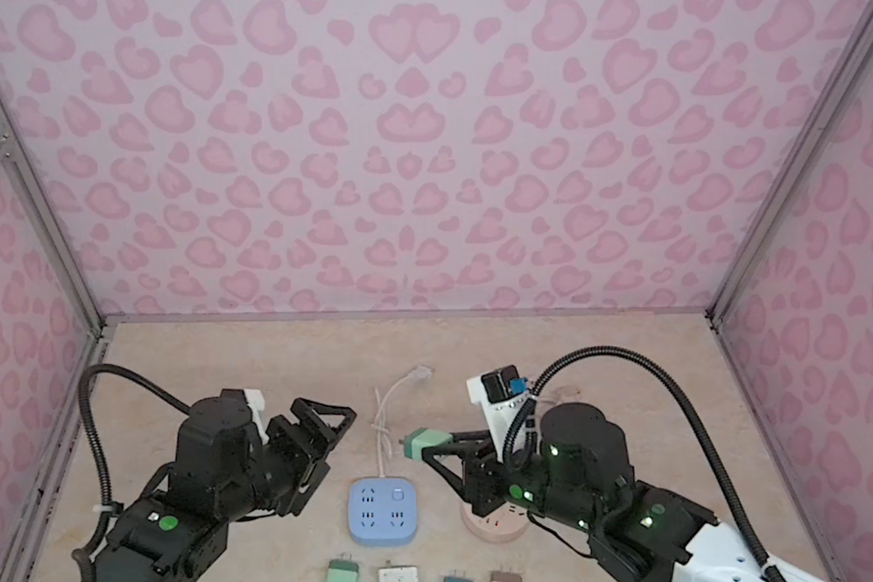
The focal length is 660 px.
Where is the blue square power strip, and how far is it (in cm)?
(384, 512), 93.9 cm
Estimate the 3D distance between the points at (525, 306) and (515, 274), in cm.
8.4
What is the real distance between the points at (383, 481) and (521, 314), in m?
0.47
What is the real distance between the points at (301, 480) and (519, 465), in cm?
22.4
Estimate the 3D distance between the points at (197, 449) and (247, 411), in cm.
5.7
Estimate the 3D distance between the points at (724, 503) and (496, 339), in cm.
67.7
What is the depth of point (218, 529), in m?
0.57
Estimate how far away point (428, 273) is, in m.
1.20
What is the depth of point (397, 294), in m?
1.24
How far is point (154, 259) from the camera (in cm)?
117.0
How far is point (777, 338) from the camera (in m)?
1.11
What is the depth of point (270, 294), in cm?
123.3
